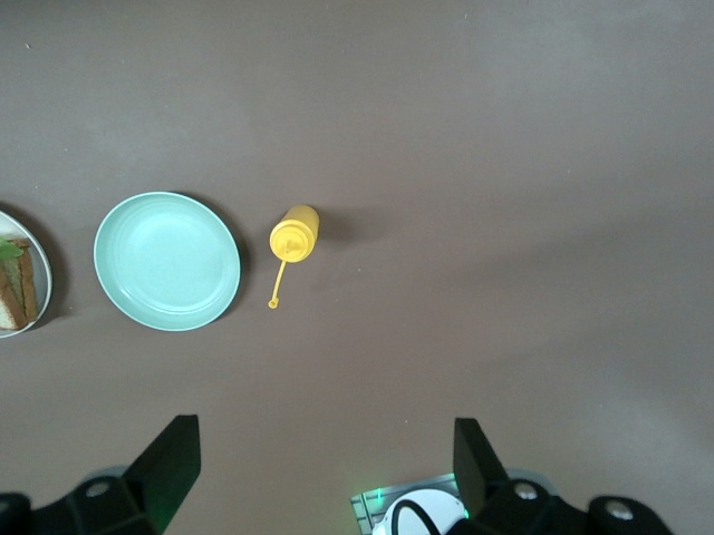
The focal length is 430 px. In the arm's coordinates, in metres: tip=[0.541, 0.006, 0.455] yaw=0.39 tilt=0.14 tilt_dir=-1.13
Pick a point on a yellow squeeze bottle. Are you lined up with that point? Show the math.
Yellow squeeze bottle: pixel (293, 236)
Spot straight below the gripper: (346, 229)
Offset right in the picture ≈ -0.052 m
Offset up in the picture ≈ 0.017 m
Picture right, in the arm's axes = (cos(yaw), sin(yaw)) = (cos(0.39), sin(0.39)) = (0.925, 0.380)
Picture up, in the arm's axes = (-sin(yaw), cos(yaw)) = (-0.380, 0.925)
Move = offset right * picture right + offset up * picture up = -0.052 * (0.925, 0.380) + 0.017 * (-0.380, 0.925) = (-0.055, -0.004) m
New position = tip + move = (0.541, 0.006) + (-0.055, -0.004) = (0.486, 0.002) m
Length of the move = sqrt((-0.055)^2 + (-0.004)^2) = 0.055 m
Lined up (within 0.02 m)? 0.055 >= 0.02, so no
